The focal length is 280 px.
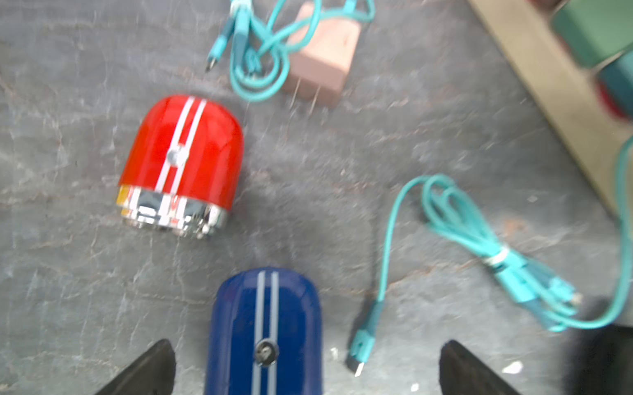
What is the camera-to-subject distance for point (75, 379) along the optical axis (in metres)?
0.138

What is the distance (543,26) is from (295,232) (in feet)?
0.705

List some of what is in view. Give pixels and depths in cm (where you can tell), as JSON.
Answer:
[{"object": "grey tabletop", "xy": [24, 263], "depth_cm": 14.3}, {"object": "teal cable", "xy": [463, 226]}, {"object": "dark blue electric shaver", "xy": [264, 349], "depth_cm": 12.5}]

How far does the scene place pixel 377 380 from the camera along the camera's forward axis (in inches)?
6.33

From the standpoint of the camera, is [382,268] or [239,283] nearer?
[239,283]

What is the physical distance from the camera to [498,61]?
0.220 m

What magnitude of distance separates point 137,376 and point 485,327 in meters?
0.187

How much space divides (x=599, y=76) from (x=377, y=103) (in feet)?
0.461

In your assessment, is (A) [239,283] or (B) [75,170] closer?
(A) [239,283]

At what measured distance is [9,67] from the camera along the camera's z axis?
6.34 inches

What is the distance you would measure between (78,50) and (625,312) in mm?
396

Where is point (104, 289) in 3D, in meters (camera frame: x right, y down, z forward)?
(-0.116, 0.047, 0.147)

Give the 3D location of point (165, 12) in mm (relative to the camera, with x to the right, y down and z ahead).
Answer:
(-104, -119, 184)

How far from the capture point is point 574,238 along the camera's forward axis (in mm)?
199

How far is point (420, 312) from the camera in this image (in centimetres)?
17.2

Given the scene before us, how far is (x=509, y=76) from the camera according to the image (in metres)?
0.219

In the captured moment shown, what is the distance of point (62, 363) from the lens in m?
0.138

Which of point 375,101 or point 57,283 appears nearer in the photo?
point 57,283
